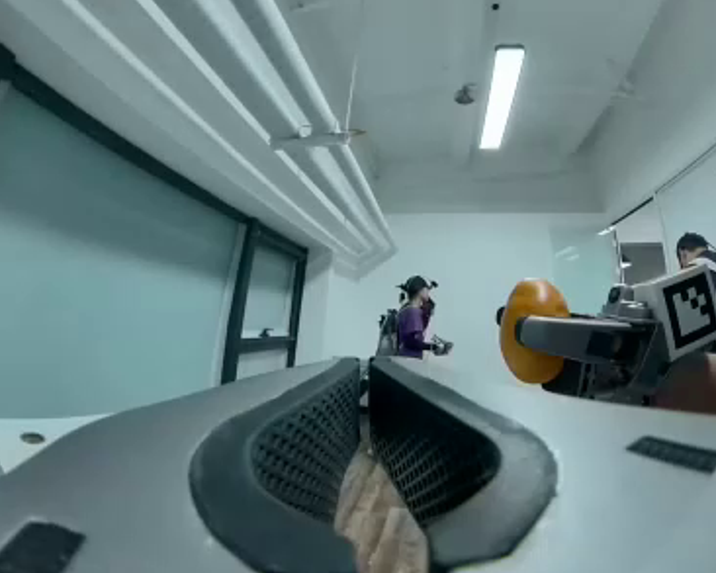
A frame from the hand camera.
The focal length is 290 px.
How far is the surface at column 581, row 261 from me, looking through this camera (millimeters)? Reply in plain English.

The surface at column 581, row 261 appears at a camera distance of 3040 millimeters.

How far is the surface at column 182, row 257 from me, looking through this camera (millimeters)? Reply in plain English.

The surface at column 182, row 257 appears at a camera distance of 1566 millimeters.

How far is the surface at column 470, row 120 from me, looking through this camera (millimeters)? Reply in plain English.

The surface at column 470, row 120 appears at a camera distance of 2675 millimeters.

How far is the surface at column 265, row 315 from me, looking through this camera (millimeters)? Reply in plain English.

The surface at column 265, row 315 appears at a camera distance of 2455 millimeters.

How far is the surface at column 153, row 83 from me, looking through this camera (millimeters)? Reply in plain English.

The surface at column 153, row 83 appears at a camera distance of 829 millimeters.

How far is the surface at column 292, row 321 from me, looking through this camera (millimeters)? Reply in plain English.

The surface at column 292, row 321 appears at a camera distance of 2827 millimeters.

